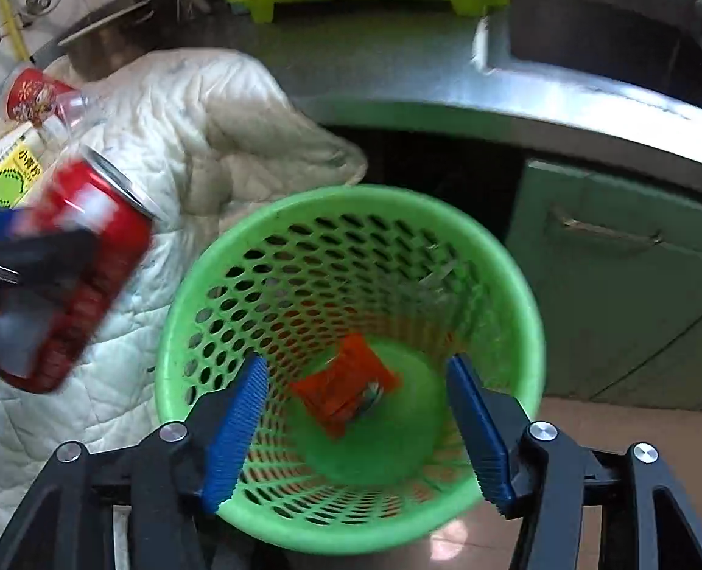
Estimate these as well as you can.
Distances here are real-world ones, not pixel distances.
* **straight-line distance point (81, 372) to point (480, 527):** 84.0 cm.
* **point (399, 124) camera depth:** 29.0 cm.
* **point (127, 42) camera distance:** 43.5 cm.
